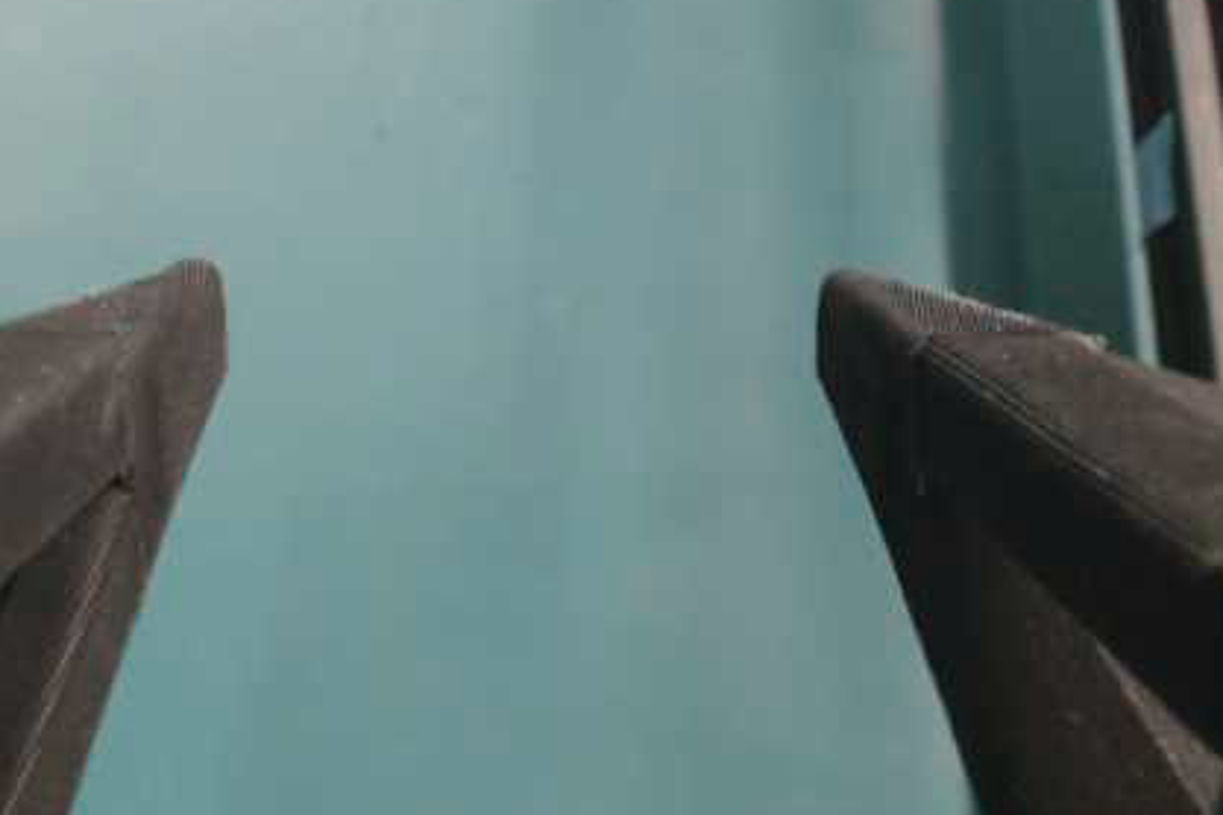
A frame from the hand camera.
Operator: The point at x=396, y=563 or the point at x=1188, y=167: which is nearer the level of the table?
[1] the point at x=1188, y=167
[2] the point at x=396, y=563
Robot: [2] the point at x=396, y=563
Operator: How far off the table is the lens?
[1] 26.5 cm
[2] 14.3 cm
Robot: [1] 26.5 cm
